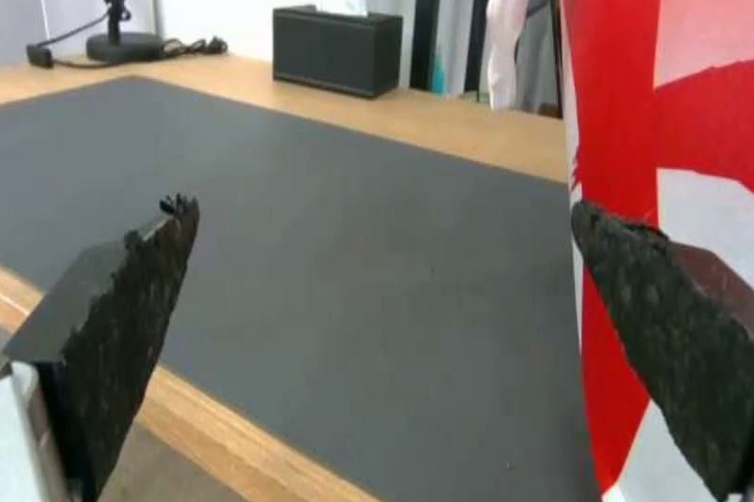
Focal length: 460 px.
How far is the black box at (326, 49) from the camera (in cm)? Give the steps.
True size ≈ 22.3 cm
Opposite edges: (273, 44), (399, 58)
Size in pixels = sqrt((399 - 273)^2 + (58 - 44)^2) = 127 px
Depth = focal length * true size / size in pixels = 460 * 22.3 / 127 = 80.8 cm
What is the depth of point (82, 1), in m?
1.11
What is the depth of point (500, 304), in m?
0.33
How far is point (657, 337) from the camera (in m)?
0.10
